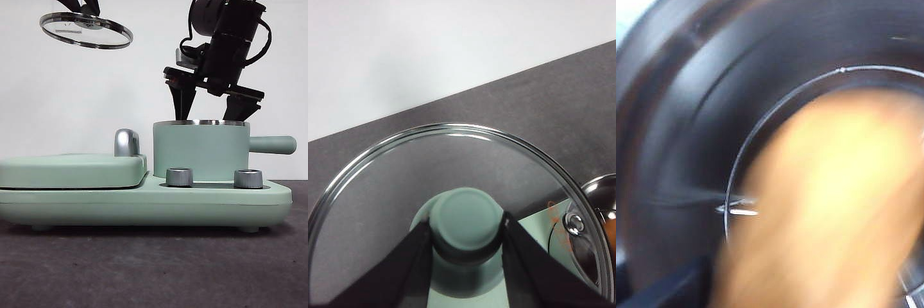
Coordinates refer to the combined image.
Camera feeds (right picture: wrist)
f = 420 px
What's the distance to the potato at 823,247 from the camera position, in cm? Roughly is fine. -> 11 cm
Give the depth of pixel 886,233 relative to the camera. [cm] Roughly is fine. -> 11 cm
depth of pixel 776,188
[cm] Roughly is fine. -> 12 cm
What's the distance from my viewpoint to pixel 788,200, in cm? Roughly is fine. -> 12 cm
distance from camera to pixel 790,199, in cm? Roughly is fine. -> 11 cm
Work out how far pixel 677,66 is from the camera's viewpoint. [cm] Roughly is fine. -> 12 cm
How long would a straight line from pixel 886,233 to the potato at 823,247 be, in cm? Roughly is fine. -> 2 cm
